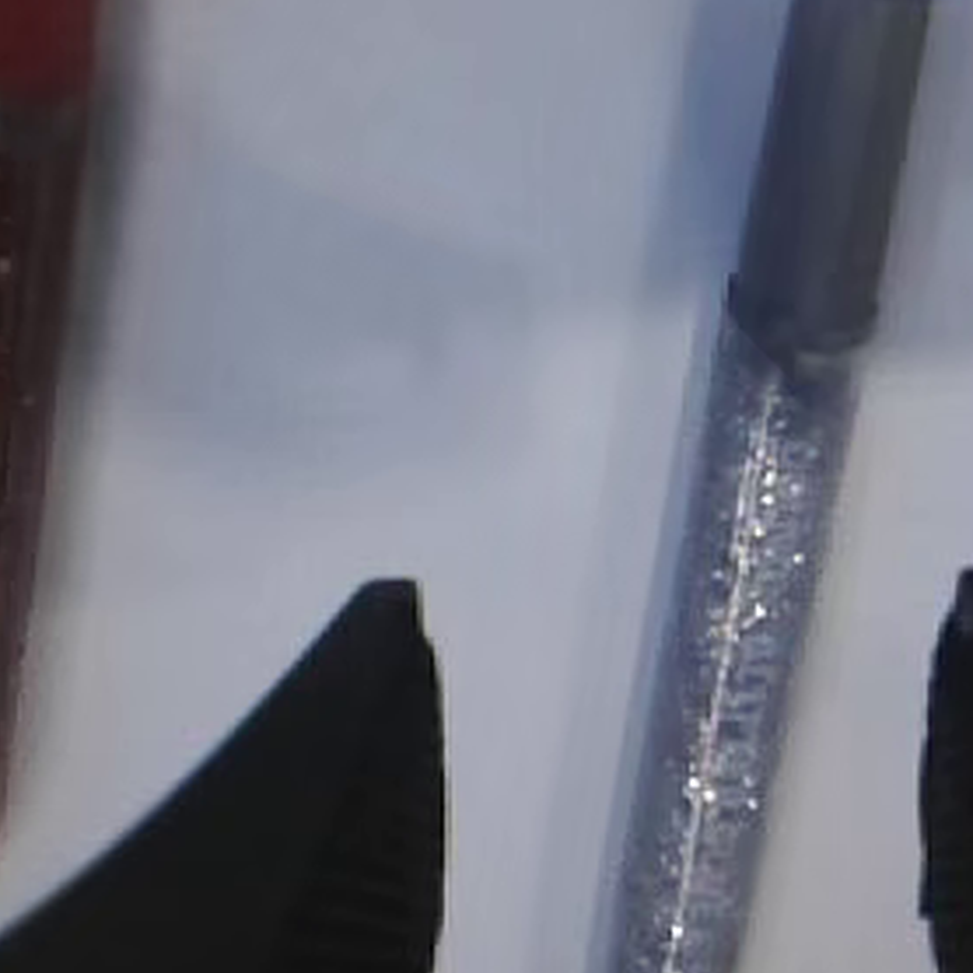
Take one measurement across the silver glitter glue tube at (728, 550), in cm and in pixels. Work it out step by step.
True size ~ 1.4 cm
Edges: (676, 539), (820, 570)
Size in pixels = sqrt((820 - 676)**2 + (570 - 539)**2) = 147 px
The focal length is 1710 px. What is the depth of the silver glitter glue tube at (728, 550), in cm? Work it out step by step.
Depth = focal length * true size / size in pixels = 1710 * 1.4 / 147 = 16.3 cm
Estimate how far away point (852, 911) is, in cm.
18.8
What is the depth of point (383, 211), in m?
0.165
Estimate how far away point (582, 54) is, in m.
0.157
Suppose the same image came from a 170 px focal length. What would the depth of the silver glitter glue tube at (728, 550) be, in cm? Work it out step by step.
Depth = focal length * true size / size in pixels = 170 * 1.4 / 147 = 1.6 cm
